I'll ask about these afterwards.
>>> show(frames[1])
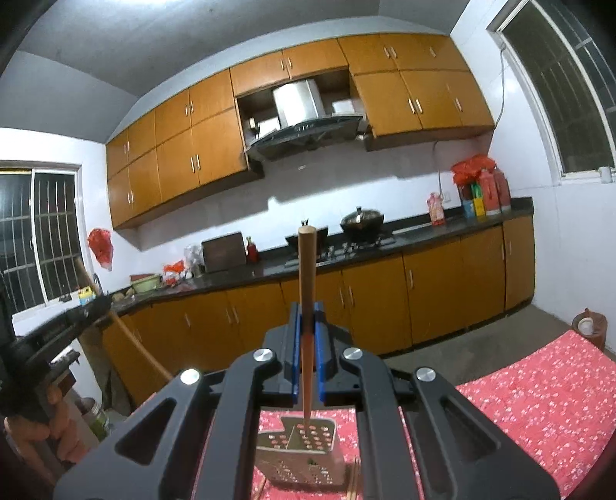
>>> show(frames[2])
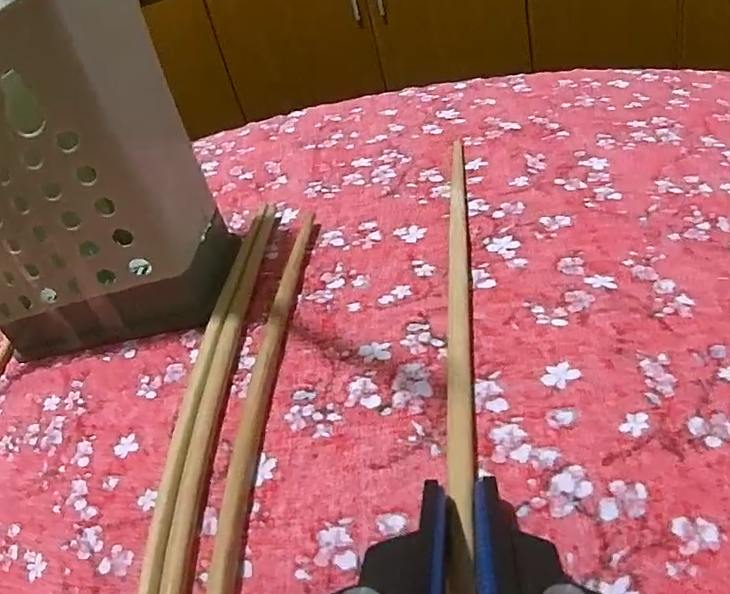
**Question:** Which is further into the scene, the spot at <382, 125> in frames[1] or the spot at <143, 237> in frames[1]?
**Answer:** the spot at <143, 237> in frames[1]

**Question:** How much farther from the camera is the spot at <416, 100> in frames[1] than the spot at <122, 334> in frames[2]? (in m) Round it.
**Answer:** 1.1m

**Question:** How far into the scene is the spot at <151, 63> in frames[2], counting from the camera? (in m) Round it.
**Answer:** 0.2m

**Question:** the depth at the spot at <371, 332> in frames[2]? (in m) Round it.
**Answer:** 0.2m

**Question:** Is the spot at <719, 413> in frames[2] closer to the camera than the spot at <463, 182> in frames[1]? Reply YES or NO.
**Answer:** YES

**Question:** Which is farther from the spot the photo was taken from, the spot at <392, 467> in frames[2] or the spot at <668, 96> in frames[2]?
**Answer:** the spot at <668, 96> in frames[2]

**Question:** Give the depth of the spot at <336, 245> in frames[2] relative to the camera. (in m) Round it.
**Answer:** 0.2m

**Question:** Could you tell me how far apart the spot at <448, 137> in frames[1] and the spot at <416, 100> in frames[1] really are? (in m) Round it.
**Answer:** 0.5m

